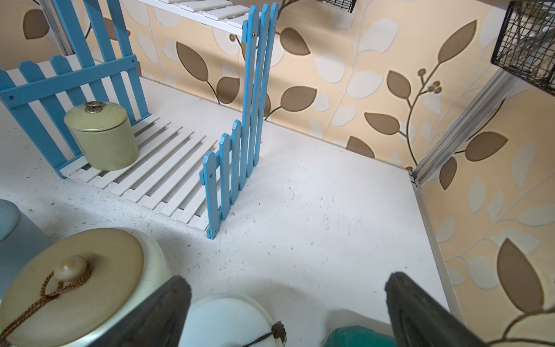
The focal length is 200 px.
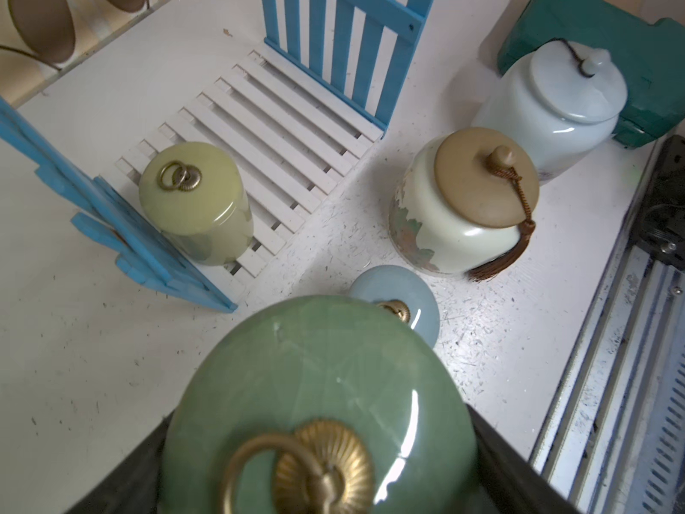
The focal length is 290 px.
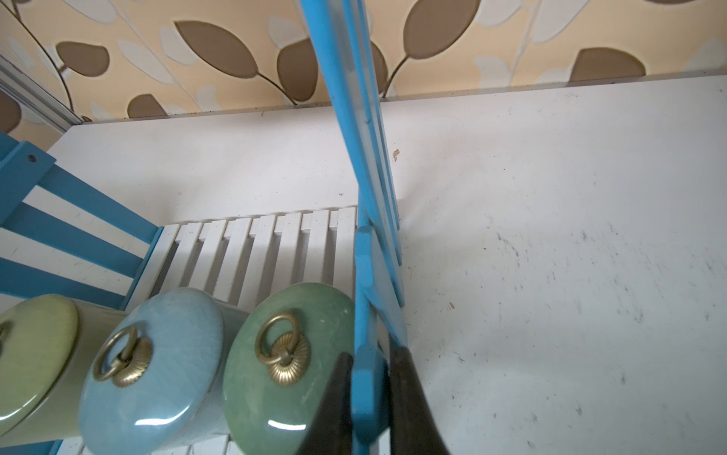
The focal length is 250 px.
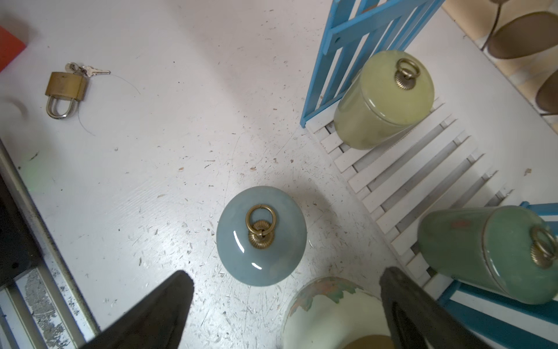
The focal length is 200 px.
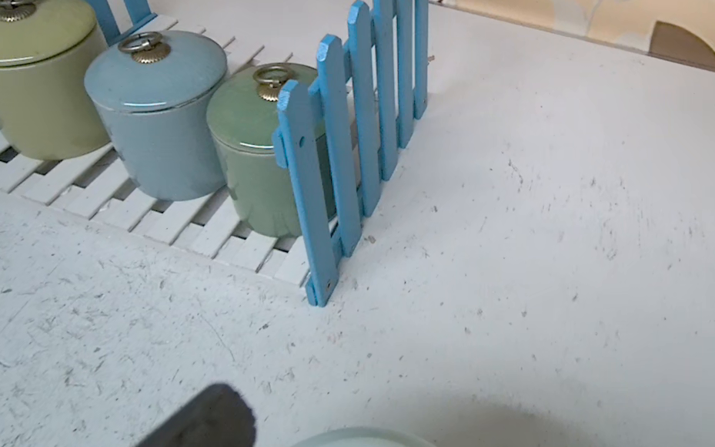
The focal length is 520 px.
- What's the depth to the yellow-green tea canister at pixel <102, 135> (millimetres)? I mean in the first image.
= 334
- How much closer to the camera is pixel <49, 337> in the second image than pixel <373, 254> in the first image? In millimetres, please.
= 124
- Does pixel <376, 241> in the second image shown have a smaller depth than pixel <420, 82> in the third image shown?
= Yes
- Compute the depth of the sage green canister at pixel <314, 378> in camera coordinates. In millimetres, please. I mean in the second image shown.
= 65
